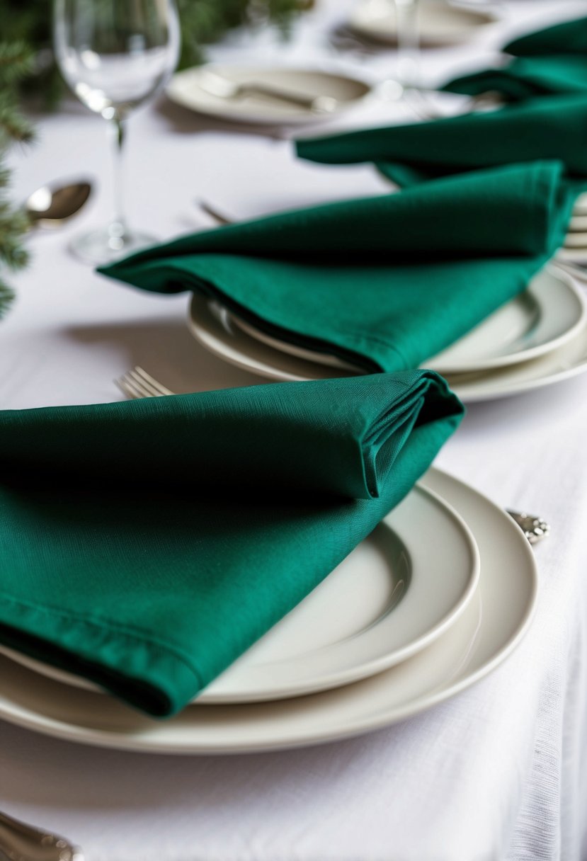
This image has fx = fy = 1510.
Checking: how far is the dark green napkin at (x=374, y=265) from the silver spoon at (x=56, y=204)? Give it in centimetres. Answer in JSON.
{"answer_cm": 32.4}

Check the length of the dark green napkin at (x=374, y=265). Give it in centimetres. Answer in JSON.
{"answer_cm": 32.7}

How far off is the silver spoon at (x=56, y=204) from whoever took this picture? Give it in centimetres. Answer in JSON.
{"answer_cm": 127.2}

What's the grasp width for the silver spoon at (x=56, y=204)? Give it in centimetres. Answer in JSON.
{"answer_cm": 3.5}

